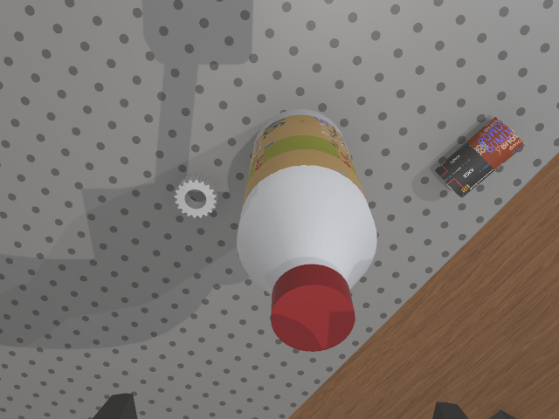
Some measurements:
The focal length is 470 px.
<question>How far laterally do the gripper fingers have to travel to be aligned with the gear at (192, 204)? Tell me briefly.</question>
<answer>Looks like 0.068 metres to the left.</answer>
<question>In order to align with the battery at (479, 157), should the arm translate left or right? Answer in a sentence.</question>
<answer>That's right.</answer>
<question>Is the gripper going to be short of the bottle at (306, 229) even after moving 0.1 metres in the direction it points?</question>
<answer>No.</answer>
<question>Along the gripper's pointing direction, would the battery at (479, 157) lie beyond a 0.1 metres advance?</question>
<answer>Yes.</answer>
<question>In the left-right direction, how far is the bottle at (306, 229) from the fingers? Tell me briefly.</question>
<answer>0.008 metres to the right, more or less.</answer>
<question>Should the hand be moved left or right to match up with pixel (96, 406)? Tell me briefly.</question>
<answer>Confirmed: left.</answer>
